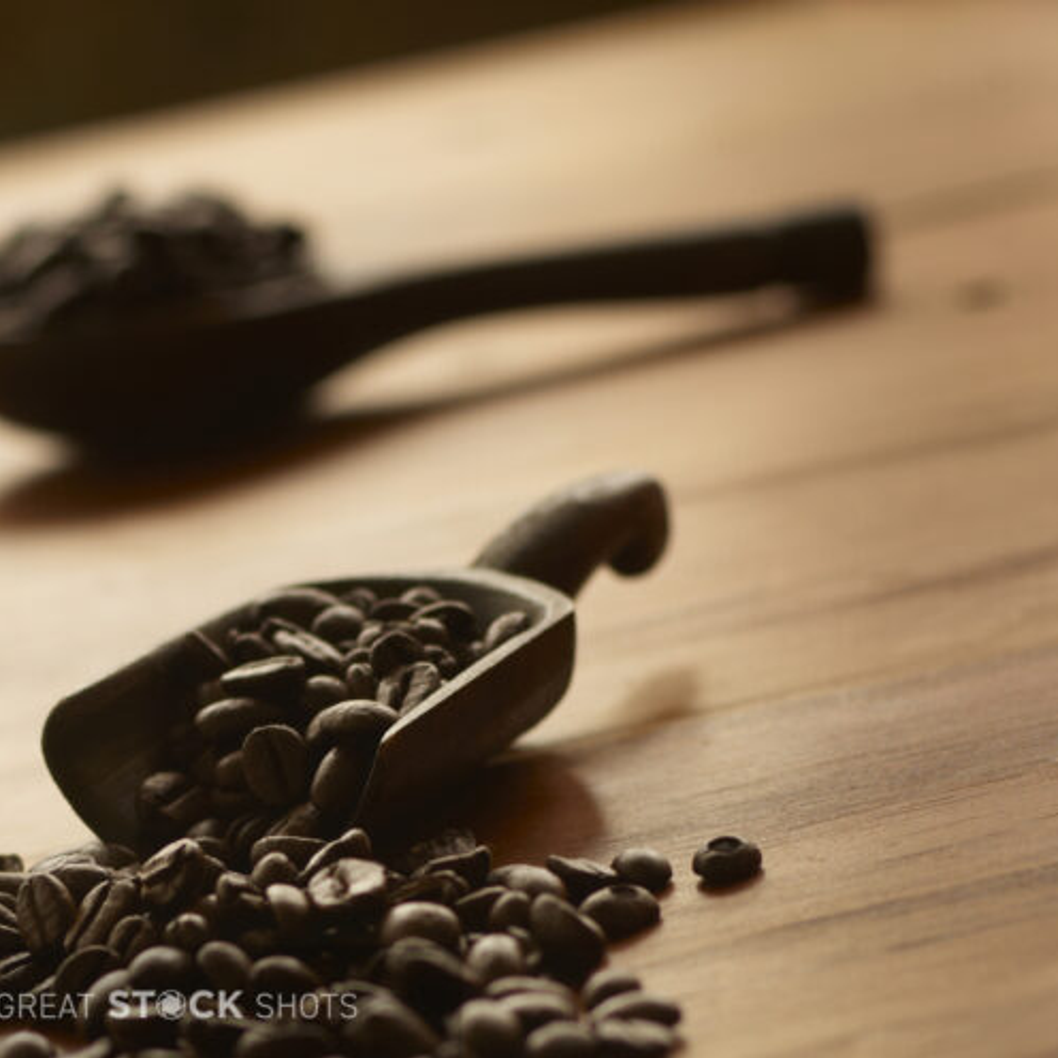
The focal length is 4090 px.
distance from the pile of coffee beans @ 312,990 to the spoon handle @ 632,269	31.9 centimeters
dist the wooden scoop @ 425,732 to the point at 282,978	5.6 centimeters
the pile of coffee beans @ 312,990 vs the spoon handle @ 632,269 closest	The pile of coffee beans
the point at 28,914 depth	50.9 centimeters
